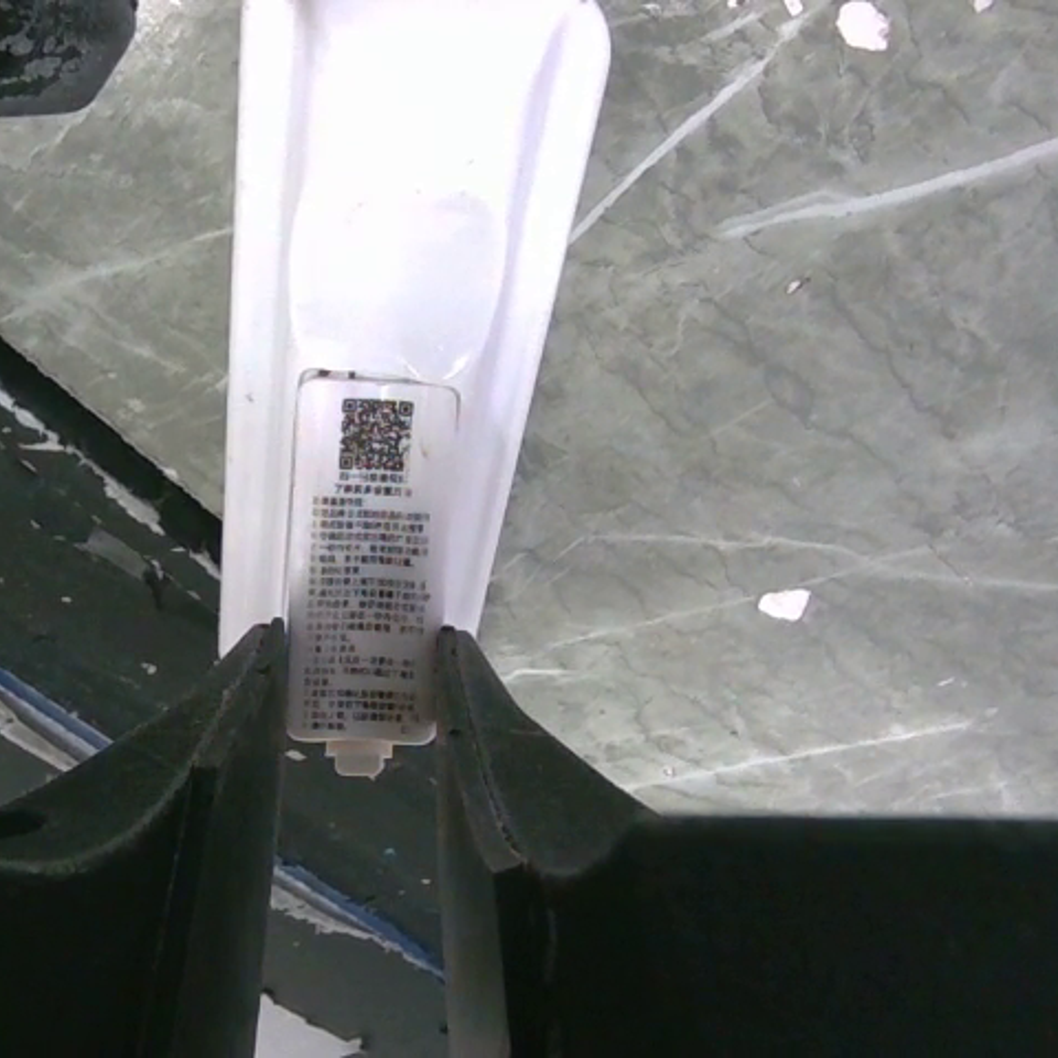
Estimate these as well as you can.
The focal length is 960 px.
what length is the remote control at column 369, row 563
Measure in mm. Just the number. 60
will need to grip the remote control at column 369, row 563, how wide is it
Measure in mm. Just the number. 25
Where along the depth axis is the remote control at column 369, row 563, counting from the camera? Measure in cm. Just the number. 14.6
